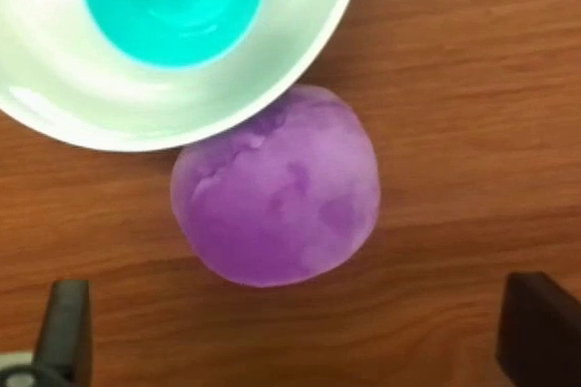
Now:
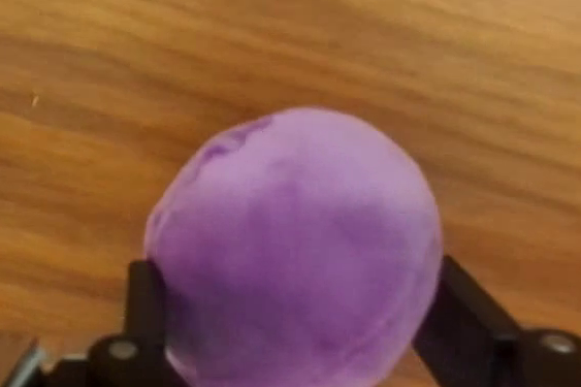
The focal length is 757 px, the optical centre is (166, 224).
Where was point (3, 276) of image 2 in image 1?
out of view
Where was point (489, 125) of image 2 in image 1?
out of view
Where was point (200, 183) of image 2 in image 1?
moved
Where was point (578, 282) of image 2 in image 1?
out of view
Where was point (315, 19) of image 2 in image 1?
out of view
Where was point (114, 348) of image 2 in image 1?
on the gripper
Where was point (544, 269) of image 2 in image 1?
out of view
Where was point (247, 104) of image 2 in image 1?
out of view
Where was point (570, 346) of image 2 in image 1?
on the gripper
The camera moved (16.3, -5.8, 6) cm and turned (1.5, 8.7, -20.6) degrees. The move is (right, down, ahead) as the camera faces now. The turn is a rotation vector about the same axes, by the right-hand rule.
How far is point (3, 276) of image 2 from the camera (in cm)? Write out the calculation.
In image 1: out of view, so can't triangulate
Estimated depth ≈ 20.2 cm
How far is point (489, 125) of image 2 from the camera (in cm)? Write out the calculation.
In image 1: out of view, so can't triangulate
Estimated depth ≈ 18.3 cm
